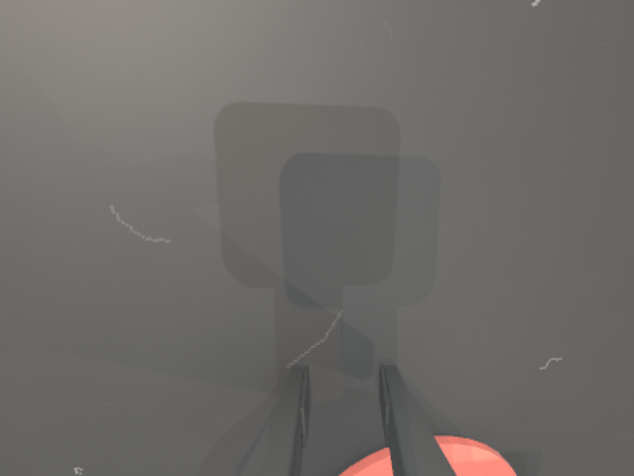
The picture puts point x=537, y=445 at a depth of 173 millimetres.
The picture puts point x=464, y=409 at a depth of 160 millimetres.
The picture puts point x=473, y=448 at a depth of 162 millimetres.
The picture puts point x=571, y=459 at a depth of 180 millimetres.
